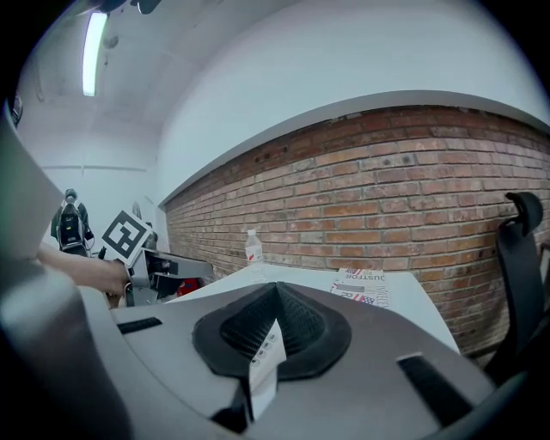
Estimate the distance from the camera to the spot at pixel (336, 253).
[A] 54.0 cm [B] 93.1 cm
A
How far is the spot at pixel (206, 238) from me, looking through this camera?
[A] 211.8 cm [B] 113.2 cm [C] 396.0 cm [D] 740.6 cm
B
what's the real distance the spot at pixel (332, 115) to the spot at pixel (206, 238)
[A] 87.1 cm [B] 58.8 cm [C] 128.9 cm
C
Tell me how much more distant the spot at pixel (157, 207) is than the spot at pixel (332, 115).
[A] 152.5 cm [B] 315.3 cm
A
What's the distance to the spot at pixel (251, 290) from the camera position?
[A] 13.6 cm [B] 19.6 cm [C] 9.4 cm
C
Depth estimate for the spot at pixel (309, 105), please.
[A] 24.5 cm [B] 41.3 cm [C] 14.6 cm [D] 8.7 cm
B
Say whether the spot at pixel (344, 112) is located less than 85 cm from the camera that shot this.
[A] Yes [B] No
A
